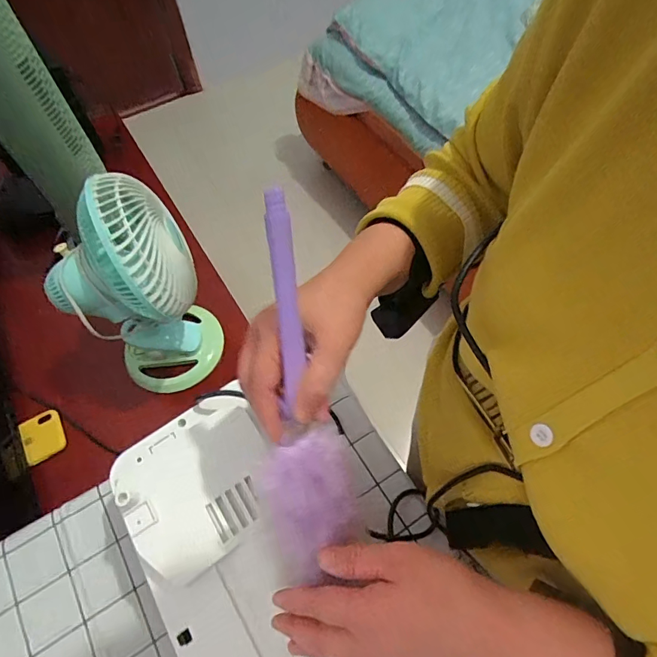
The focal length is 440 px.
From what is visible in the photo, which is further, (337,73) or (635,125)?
(337,73)

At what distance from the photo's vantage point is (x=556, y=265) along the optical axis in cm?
24.3

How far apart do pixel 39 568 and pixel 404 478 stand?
0.445m

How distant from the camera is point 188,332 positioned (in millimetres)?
785

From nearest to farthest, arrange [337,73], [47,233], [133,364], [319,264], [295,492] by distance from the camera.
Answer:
[295,492], [133,364], [47,233], [337,73], [319,264]

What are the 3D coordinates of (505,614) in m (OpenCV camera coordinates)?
(0.103, 0.166, 0.255)

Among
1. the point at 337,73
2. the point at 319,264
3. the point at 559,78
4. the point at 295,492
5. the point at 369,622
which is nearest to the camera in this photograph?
the point at 559,78

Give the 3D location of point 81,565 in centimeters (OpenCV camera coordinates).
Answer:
(-28.8, 27.7, 51.4)

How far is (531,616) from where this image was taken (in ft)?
0.827

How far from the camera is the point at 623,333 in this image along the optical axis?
0.709 feet

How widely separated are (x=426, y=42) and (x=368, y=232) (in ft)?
4.287

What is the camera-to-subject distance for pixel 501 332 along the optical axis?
26.7cm

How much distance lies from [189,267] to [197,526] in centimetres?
36.7

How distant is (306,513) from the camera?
315 millimetres

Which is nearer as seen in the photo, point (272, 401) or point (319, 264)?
point (272, 401)

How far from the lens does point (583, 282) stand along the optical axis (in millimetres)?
232

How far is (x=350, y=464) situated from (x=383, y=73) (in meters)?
1.337

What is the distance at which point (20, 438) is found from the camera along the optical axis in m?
0.730

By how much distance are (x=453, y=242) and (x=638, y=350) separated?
0.624ft

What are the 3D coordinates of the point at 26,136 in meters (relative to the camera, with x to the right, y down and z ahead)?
(-0.481, -0.305, 0.701)

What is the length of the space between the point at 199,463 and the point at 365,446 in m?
0.223

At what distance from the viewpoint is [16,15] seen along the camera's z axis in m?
0.635

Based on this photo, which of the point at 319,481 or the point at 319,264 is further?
the point at 319,264
